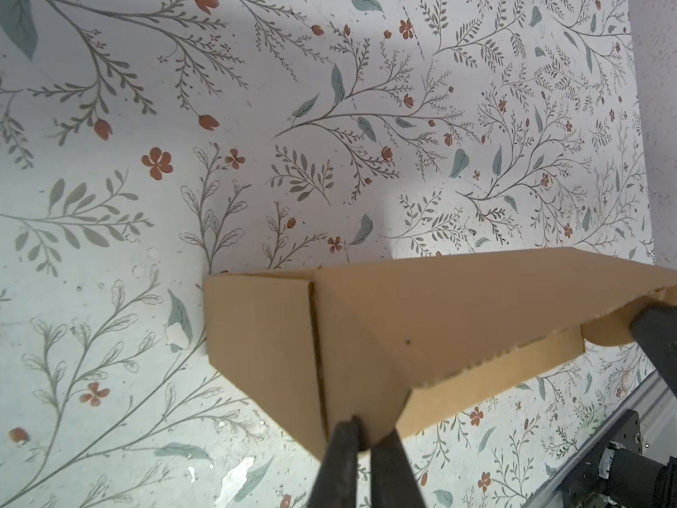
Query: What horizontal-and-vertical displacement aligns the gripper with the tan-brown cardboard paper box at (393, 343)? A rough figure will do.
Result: Right by 1 cm, then up by 2 cm.
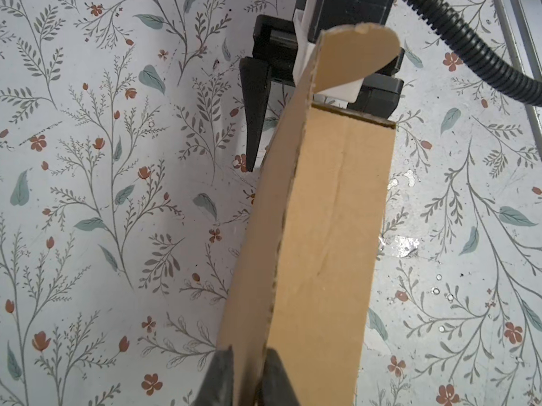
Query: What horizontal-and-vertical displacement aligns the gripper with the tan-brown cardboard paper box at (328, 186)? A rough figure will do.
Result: Right by 3 cm, then up by 3 cm.
